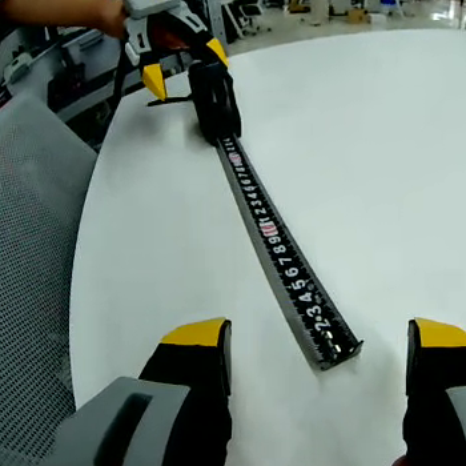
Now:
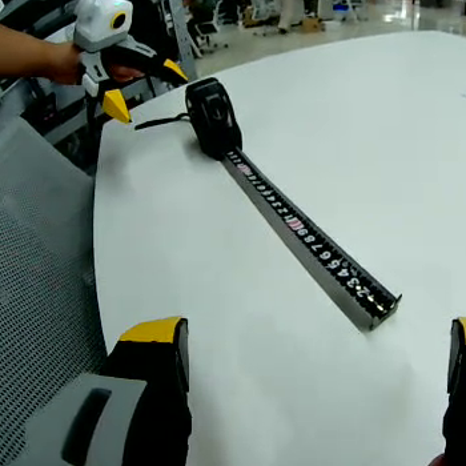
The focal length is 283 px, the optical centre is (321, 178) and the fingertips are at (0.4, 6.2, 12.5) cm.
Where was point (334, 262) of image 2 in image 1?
[299, 283]
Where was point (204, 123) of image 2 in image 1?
[205, 105]
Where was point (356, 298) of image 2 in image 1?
[311, 332]
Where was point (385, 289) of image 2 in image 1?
[348, 328]
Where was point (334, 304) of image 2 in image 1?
[290, 330]
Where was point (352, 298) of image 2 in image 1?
[306, 331]
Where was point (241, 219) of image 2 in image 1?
[220, 214]
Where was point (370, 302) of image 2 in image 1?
[327, 339]
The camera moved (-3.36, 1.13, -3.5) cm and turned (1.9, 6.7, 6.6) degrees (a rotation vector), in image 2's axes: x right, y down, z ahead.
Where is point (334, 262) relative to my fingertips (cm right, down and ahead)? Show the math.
Match in image 1: (299, 283)
Lens distortion: small
With the camera's turn undone = (299, 283) rotated by (-1.9, -6.7, -6.6) degrees = (278, 299)
Disparity in x = 278 - 334 = -56 px
Pixels from centre = 278 - 321 = -43 px
Depth = (focal length × move right - pixels from centre × move ahead) / disparity = (283 × (-3.36) - (-43) × (-3.5)) / (-56) = (-950.88 - 150.5) / (-56) = -1101.38 / (-56) = 19.7 cm
Right of the camera ≈ 1.0 cm
Down from the camera ≈ 6.0 cm
From the fingertips = (right, down, depth) - fingertips = (1.0, 6.0, 19.7) - (0.4, 6.2, 12.5) = (0.6, -0.2, 7.2) cm
If I closed now, would that point be between the fingertips? no
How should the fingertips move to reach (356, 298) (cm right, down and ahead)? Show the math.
Match in image 1: (311, 332)
Lens distortion: significant, but it mostly cancels in the depth
With the camera's turn undone = (311, 332) rotated by (-1.9, -6.7, -6.6) degrees = (296, 348)
Disparity in x = 296 - 356 = -60 px
Pixels from centre = 296 - 321 = -25 px
Depth = (focal length × move right - pixels from centre × move ahead) / disparity = (283 × (-3.36) - (-25) × (-3.5)) / (-60) = (-950.88 - 87.5) / (-60) = -1038.38 / (-60) = 17.3 cm
Right of the camera ≈ 2.3 cm
Down from the camera ≈ 7.9 cm
From the fingertips = (right, down, depth) - fingertips = (2.3, 7.9, 17.3) - (0.4, 6.2, 12.5) = (1.9, 1.7, 4.8) cm
If I closed now, would that point be between the fingertips? no
